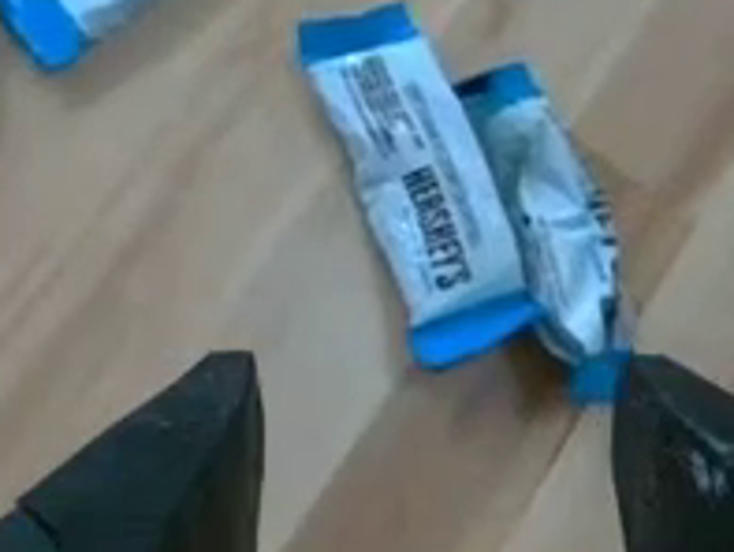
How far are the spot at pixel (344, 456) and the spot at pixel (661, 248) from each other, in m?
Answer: Approximately 0.107 m.
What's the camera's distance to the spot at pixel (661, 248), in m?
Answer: Approximately 0.331 m.
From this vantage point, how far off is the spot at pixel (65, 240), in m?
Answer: Approximately 0.286 m.
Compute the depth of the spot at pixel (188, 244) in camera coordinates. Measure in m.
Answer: Approximately 0.294 m.
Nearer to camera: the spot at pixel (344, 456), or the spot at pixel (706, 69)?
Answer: The spot at pixel (344, 456).
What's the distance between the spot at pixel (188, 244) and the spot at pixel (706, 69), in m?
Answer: Approximately 0.162 m.
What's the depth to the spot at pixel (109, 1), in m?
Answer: Approximately 0.293 m.
